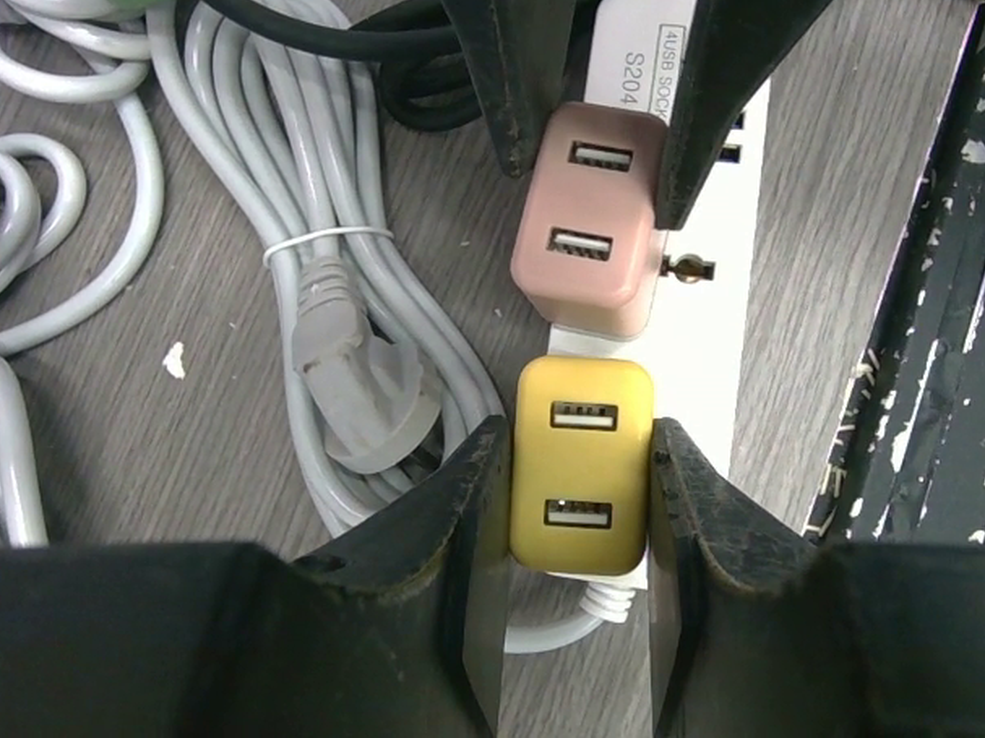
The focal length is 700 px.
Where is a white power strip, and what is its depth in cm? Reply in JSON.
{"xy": [688, 347], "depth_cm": 17.8}
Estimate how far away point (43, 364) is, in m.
0.205
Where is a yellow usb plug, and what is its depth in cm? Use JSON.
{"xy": [583, 429], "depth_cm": 13.0}
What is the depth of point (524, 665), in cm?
19.7
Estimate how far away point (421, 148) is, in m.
0.216
